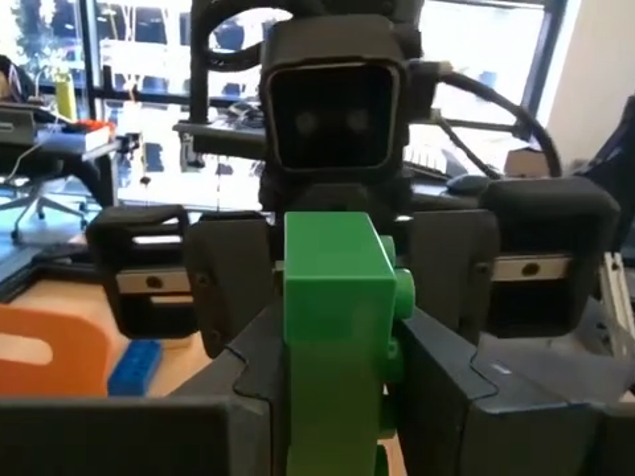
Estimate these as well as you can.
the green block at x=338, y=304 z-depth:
78 mm
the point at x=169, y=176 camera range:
3073 mm
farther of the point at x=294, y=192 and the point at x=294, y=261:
the point at x=294, y=192
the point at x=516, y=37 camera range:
2957 mm
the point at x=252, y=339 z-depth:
78 mm
